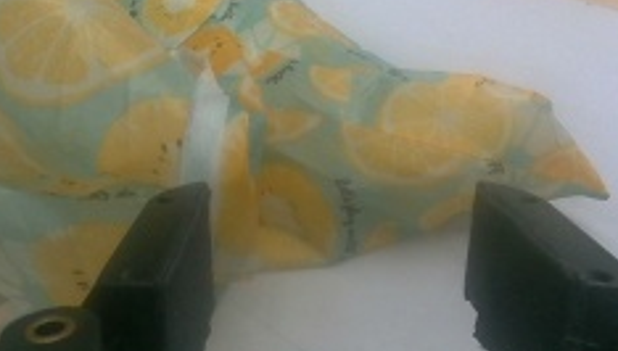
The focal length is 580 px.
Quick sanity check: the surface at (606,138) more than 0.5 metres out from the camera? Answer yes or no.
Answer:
no
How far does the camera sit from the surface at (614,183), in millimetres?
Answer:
274
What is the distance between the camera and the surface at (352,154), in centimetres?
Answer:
21.5
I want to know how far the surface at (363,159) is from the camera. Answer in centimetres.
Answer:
21.4
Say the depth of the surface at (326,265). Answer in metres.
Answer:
0.238
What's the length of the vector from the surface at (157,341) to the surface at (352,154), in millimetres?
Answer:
150
